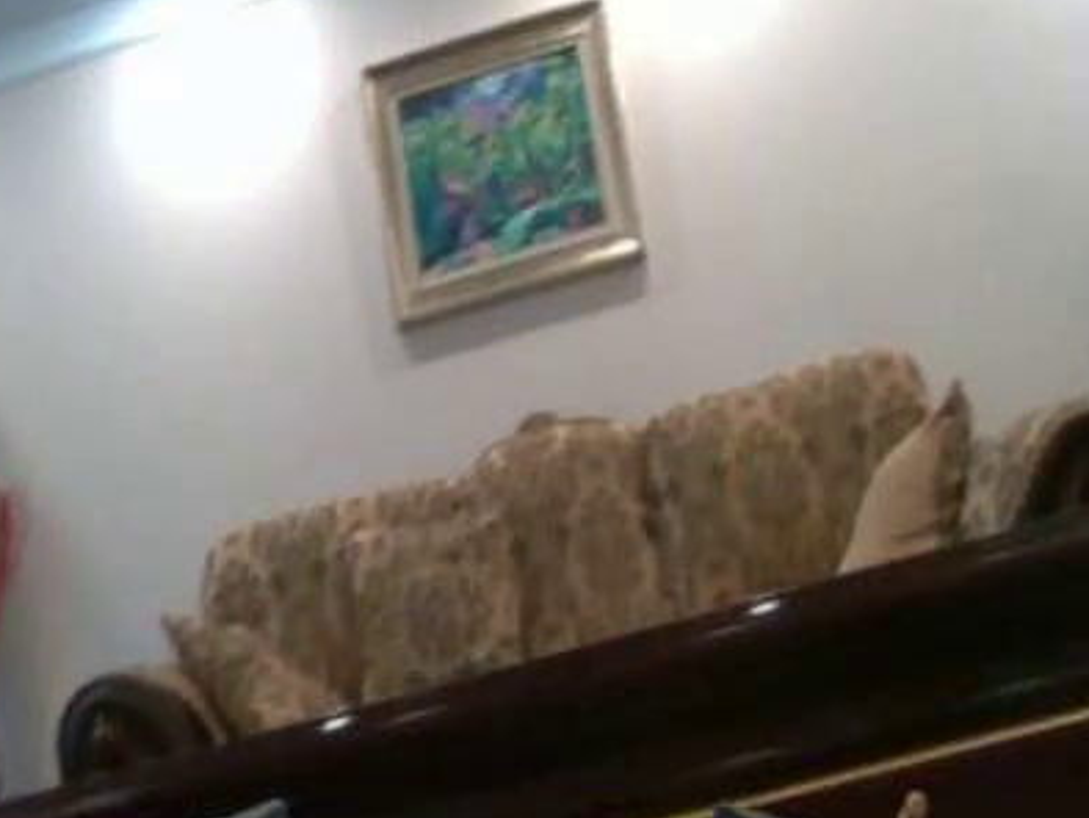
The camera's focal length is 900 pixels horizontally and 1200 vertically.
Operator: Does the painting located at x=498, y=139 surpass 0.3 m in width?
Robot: yes
